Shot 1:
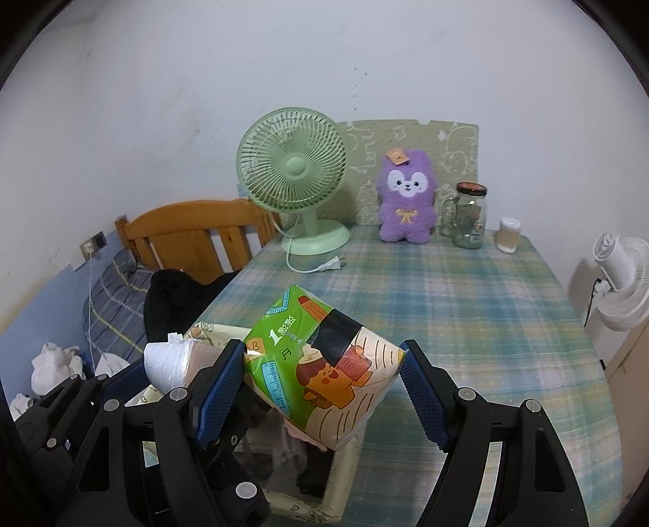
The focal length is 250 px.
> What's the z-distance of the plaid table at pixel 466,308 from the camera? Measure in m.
0.35
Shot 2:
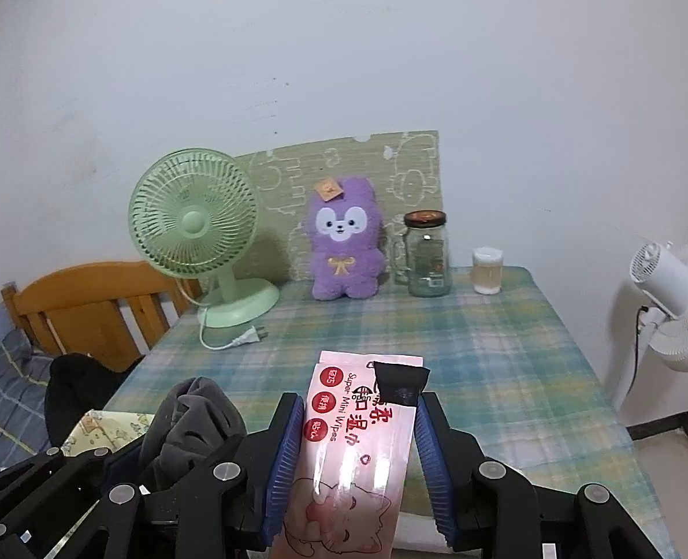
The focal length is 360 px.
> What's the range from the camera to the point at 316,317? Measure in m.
0.60
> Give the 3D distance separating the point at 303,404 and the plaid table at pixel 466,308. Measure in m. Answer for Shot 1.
0.35
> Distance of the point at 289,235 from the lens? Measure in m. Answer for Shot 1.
0.58
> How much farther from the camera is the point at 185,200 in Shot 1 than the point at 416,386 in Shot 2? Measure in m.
0.67
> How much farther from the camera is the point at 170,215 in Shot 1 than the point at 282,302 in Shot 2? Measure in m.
0.14
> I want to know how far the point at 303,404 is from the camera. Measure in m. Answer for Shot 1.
0.09
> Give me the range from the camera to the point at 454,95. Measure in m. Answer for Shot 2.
0.57
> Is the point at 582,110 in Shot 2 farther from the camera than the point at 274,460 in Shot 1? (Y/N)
Y
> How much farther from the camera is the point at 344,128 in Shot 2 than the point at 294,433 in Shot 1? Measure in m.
0.46
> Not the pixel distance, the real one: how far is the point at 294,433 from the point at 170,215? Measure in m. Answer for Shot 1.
0.94
